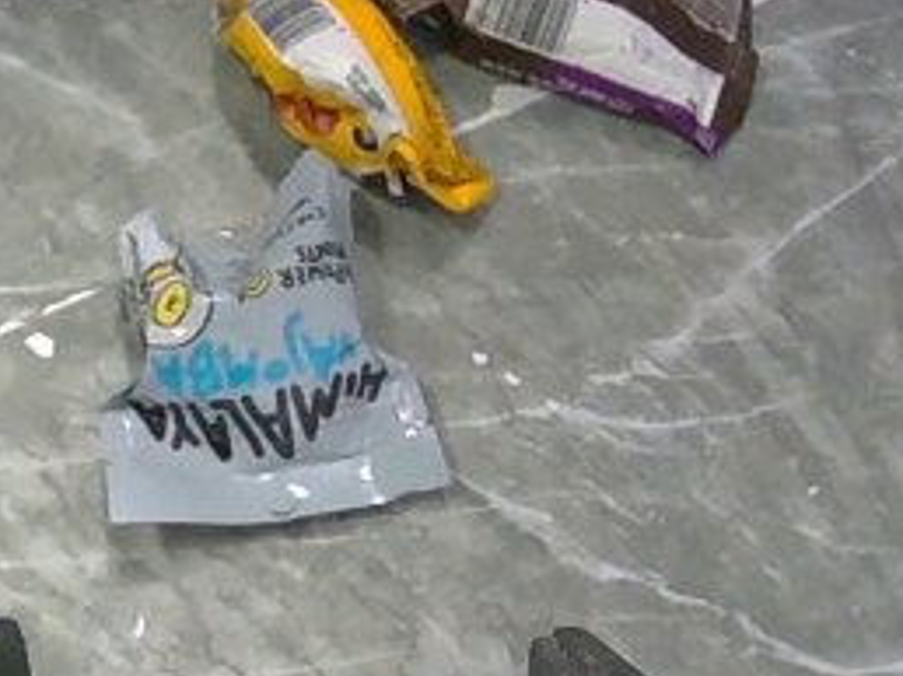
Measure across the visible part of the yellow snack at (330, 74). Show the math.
Real span: about 3.9 cm
Endpoints: (278, 114), (390, 30)
Apparent span = sqrt((390 - 278)^2 + (114 - 30)^2) = 140 px
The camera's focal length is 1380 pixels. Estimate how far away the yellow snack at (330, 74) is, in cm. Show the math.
Distance = focal length * real span / apparent span = 1380 * 3.9 / 140 = 38.4 cm
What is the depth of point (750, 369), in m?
0.39
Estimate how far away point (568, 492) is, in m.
0.37
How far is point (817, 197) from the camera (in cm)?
41.3
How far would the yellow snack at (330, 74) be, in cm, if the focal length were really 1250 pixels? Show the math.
Distance = focal length * real span / apparent span = 1250 * 3.9 / 140 = 34.8 cm
